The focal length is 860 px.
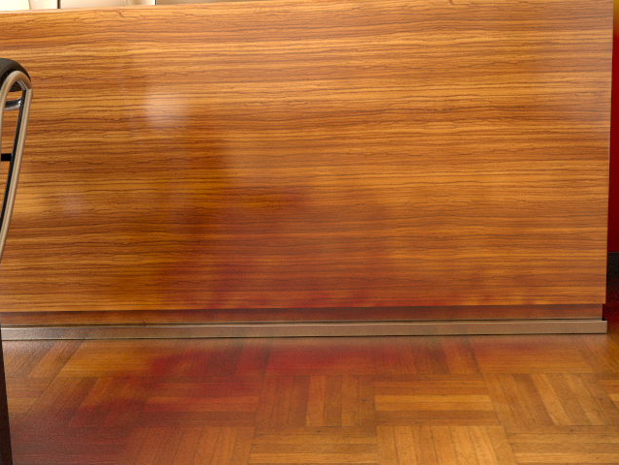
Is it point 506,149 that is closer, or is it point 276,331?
point 506,149

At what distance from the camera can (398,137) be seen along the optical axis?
7.17ft

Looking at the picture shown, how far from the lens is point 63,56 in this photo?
85.2 inches

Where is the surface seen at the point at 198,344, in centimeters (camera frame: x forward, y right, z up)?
(232, -30, -30)

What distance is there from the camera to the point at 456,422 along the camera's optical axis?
186 cm

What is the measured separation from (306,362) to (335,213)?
387 mm

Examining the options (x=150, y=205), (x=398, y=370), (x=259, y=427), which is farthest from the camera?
(x=150, y=205)

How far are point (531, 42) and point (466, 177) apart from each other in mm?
376

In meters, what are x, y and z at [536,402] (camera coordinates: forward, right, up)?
(1.94, 0.50, -0.37)

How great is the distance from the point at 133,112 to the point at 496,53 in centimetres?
94

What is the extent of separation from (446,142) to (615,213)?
78cm

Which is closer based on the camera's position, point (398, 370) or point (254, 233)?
point (398, 370)

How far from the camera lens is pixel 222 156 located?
7.27 ft

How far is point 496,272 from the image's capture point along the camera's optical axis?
89.3 inches

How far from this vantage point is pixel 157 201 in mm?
2256

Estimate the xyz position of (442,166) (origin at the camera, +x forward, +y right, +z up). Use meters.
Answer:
(2.20, 0.34, 0.17)

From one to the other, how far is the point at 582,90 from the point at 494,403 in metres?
0.80

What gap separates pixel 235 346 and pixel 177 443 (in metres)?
0.52

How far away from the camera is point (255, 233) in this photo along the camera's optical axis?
2.27 m

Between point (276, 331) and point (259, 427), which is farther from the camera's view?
point (276, 331)

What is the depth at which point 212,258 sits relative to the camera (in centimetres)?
229

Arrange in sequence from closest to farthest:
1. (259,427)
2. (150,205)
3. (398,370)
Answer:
(259,427) → (398,370) → (150,205)

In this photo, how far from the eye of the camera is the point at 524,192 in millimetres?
2209
